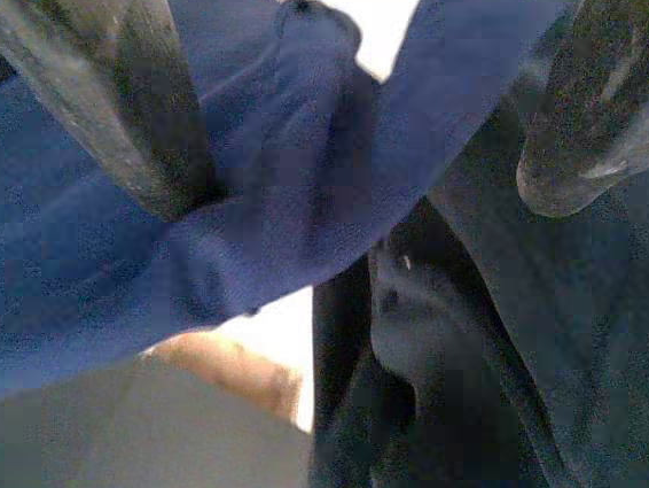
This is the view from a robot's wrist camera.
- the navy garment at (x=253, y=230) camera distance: 77 millimeters
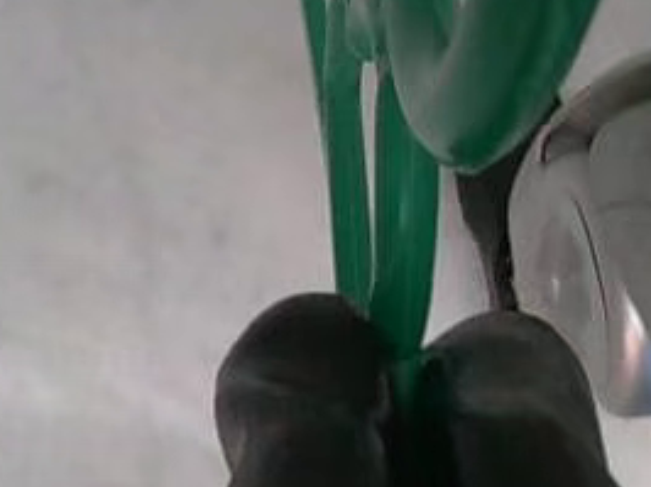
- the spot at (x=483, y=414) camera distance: 79 millimeters
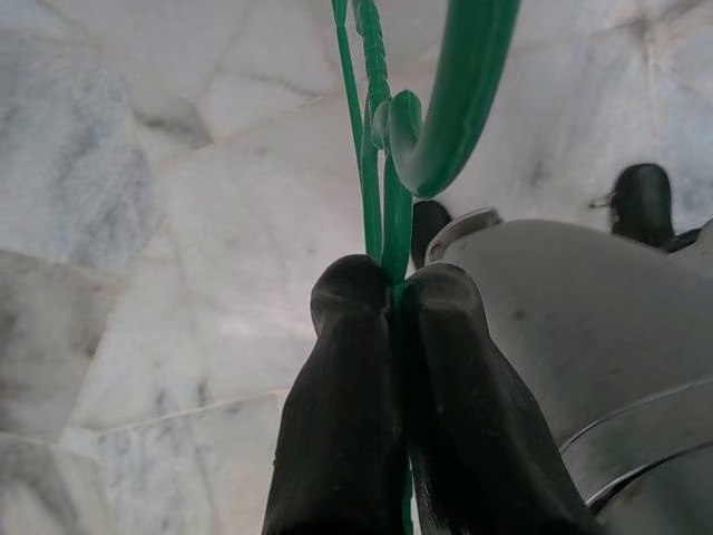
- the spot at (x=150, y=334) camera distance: 702 millimeters
